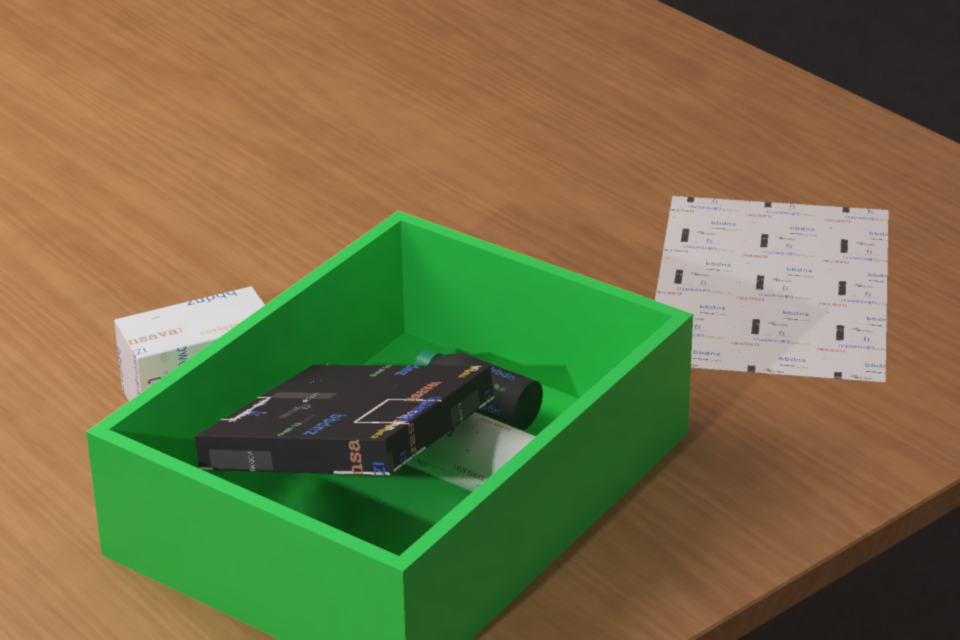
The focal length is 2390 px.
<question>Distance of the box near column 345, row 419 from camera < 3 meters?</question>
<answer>Yes</answer>
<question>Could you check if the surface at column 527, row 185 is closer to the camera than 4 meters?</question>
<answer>Yes</answer>
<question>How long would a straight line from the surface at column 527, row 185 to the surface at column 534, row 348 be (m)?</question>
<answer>0.3 meters</answer>
